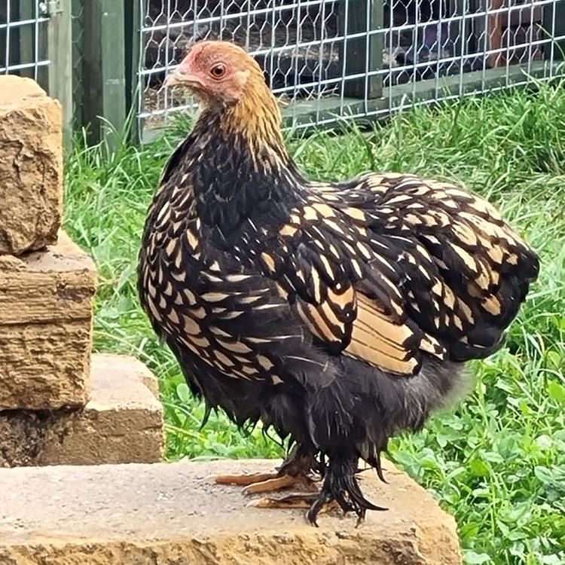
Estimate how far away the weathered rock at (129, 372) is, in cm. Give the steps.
Opposite edges: (91, 361), (158, 382)
Actual span ≈ 19.2 cm
Apparent span = √((158 - 91)² + (382 - 361)²) = 70 px
Focal length ≈ 1450 px
Depth = focal length · actual span / apparent span = 1450 · 19.2 / 70 = 397.7 cm
